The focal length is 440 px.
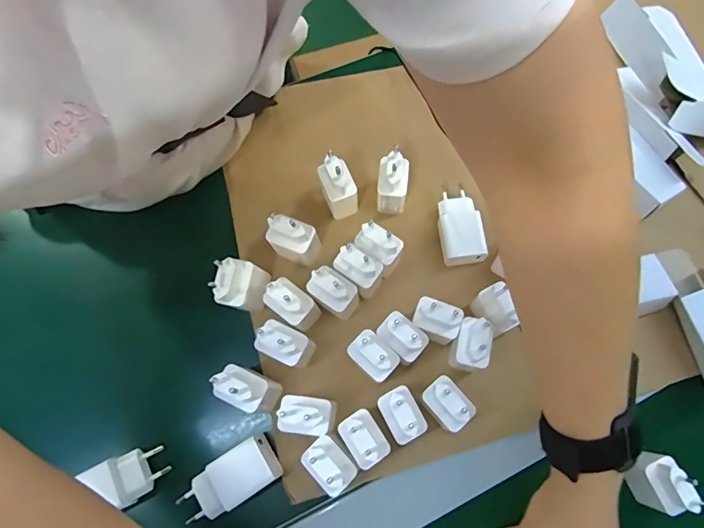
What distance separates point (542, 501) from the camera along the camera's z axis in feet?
0.94

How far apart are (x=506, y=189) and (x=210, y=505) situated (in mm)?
331

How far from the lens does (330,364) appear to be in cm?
40.6

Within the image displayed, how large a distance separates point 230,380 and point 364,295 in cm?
14.1

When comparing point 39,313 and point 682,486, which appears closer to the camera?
point 682,486

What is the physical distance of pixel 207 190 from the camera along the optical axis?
465 millimetres

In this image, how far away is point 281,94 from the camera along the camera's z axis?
0.49 meters

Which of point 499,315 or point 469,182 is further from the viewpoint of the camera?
point 469,182

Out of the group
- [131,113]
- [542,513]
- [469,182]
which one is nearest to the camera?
[131,113]

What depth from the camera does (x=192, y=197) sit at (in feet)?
1.52

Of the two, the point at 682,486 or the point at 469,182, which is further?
the point at 469,182

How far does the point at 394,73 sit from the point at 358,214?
0.552 feet

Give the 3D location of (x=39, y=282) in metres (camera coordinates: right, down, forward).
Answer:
(-0.266, 0.015, 0.407)

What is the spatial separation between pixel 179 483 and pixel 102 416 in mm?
85

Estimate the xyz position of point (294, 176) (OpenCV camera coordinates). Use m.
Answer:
(-0.057, -0.089, 0.455)

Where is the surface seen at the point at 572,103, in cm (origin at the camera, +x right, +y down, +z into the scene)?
(9.9, -7.2, 18.8)

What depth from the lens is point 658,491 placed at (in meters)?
0.33

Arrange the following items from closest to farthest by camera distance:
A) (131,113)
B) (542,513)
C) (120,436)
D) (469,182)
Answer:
1. (131,113)
2. (542,513)
3. (120,436)
4. (469,182)

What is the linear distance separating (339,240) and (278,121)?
15.0 cm

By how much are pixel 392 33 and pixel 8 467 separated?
0.992 ft

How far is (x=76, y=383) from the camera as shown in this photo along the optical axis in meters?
0.39

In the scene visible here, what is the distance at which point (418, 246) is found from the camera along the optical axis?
1.437ft

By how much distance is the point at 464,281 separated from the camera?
1.382 ft
